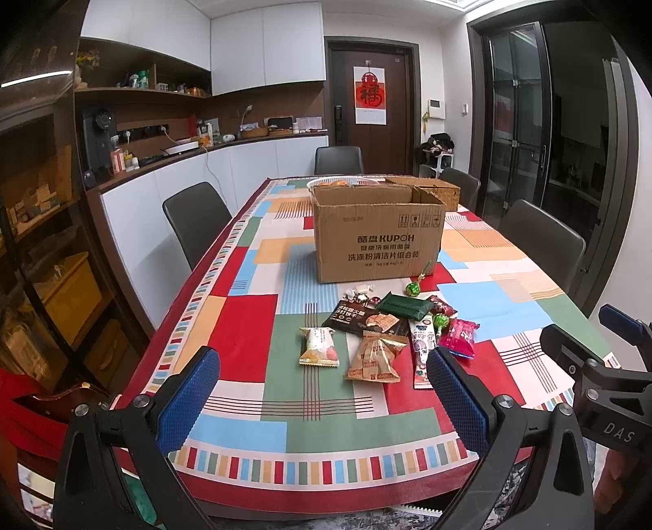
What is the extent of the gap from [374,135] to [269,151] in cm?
116.6

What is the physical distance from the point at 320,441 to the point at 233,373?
14.9cm

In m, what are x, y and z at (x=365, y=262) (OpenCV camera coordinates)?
(0.075, -0.026, 0.445)

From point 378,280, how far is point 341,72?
2.59 metres

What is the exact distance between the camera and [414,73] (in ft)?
5.93

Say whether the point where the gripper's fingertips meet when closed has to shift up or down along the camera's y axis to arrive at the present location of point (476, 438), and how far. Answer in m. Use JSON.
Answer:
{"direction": "down", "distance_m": 0.018}

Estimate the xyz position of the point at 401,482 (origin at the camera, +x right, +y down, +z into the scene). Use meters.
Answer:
(0.079, 0.205, 0.180)

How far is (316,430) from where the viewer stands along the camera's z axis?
241mm

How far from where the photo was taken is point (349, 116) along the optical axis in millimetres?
2235

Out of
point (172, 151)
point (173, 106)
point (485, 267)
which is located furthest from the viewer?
point (173, 106)

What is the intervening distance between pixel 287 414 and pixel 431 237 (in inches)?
14.59

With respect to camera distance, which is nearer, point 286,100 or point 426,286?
point 426,286

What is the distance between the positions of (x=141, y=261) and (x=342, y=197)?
3.093 feet

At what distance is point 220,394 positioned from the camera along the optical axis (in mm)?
277

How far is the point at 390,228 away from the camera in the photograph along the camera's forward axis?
16.08 inches

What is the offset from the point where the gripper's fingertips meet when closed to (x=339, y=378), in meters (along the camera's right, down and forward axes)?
(0.020, 0.093, 0.168)

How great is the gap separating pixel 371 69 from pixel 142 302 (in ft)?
9.27

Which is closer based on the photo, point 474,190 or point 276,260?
point 276,260

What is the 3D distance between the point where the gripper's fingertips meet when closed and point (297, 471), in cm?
17.9

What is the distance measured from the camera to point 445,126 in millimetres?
2077

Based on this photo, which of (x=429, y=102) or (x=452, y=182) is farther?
(x=429, y=102)

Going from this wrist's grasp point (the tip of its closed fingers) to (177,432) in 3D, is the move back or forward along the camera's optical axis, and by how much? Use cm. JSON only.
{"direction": "back", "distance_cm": 6.6}

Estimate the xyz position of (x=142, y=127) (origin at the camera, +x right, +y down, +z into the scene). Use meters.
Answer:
(-1.266, -1.047, 1.175)

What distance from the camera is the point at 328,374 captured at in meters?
0.30

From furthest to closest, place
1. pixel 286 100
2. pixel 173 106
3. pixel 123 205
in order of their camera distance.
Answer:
pixel 286 100 → pixel 173 106 → pixel 123 205

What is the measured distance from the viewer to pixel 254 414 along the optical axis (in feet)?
0.84

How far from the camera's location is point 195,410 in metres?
0.08
